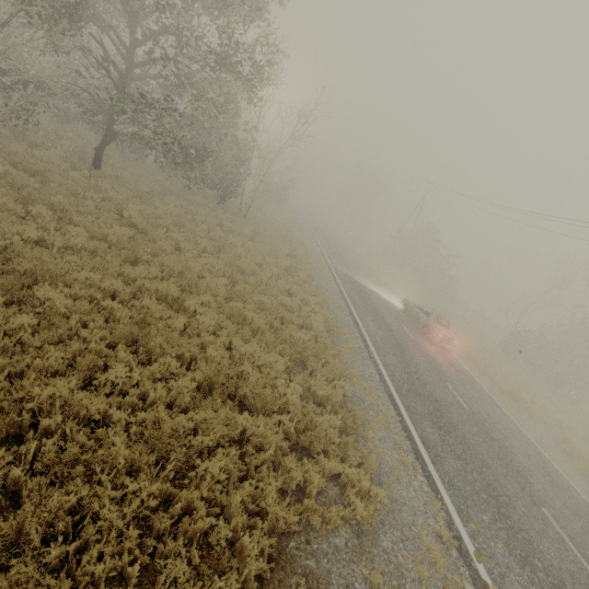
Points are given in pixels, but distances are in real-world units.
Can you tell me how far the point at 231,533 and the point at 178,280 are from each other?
6.80 meters

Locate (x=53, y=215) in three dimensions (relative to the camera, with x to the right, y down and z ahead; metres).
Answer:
(-7.17, -2.34, 8.77)

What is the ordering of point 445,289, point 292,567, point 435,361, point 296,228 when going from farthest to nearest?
1. point 445,289
2. point 296,228
3. point 435,361
4. point 292,567

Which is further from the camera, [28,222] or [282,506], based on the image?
[28,222]

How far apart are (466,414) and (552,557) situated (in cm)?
446

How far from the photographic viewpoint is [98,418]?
14.5 ft

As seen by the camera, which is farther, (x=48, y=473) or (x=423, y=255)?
(x=423, y=255)

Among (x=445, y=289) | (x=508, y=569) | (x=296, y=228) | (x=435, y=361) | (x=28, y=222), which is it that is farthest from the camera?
(x=445, y=289)

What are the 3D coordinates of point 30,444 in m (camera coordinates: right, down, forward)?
(-3.44, 1.96, 3.84)

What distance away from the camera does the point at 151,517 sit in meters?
3.98

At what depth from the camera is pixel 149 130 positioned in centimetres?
1148

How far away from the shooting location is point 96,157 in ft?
46.4

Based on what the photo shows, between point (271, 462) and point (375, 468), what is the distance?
2.33 meters

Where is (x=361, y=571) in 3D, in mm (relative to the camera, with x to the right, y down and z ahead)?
(1032, 4277, 4555)

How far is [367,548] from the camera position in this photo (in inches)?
194

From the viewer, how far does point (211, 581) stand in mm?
3572

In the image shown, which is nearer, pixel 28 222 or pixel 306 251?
pixel 28 222

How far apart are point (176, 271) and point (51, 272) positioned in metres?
3.31

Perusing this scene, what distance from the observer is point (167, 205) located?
49.3 ft

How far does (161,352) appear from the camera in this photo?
6285 millimetres
